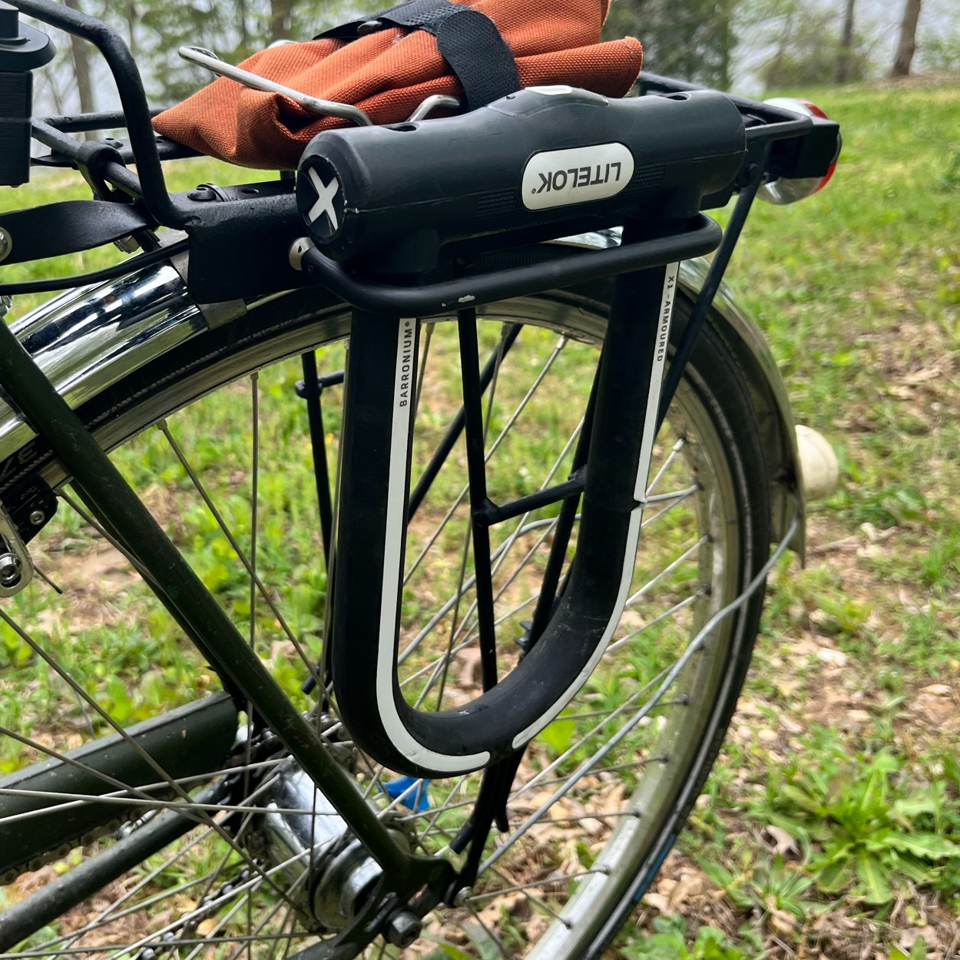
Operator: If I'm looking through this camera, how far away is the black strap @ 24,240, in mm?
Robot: ~466 millimetres.
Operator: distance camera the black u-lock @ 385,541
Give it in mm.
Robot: ~528 millimetres.
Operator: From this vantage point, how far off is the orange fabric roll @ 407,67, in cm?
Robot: ~51.1 centimetres.
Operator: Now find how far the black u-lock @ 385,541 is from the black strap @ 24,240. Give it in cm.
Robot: ~17.3 centimetres.
